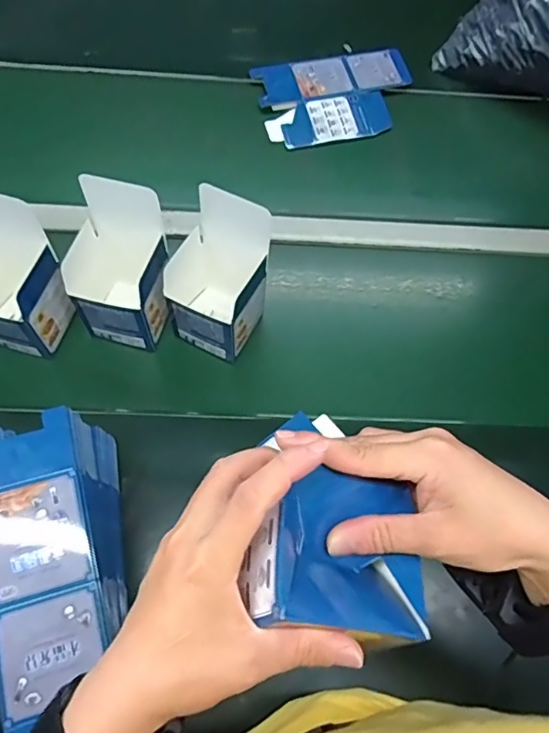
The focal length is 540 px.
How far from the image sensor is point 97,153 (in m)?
0.757

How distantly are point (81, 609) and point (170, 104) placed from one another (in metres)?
0.670

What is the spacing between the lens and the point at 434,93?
80.2 cm

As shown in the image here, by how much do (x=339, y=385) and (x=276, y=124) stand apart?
395 mm

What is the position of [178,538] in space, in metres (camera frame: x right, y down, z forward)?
(-0.046, 0.082, 0.257)

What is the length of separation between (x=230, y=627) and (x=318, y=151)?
2.262 ft

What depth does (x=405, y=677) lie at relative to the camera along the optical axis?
540 millimetres

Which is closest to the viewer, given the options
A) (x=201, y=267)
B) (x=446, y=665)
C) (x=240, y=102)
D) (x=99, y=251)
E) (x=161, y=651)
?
(x=161, y=651)

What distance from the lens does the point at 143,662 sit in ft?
0.768

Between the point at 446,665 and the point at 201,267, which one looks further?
the point at 201,267

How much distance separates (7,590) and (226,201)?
1.274 ft

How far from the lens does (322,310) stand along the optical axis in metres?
0.683

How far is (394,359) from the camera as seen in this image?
26.84 inches

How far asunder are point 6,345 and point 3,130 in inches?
13.55

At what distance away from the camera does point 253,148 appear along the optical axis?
0.775 meters

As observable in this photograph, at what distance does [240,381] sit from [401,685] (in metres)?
0.371

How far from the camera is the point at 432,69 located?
0.837 m

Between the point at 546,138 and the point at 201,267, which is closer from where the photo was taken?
the point at 201,267

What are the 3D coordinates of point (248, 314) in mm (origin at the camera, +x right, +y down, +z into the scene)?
(-29, -59, 605)

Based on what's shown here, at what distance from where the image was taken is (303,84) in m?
0.796

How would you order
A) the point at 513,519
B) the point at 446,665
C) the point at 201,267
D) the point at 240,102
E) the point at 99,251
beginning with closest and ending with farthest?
the point at 513,519
the point at 446,665
the point at 99,251
the point at 201,267
the point at 240,102

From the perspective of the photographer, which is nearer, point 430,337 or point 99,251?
point 99,251

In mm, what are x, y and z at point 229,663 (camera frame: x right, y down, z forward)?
(-20, 132, 238)
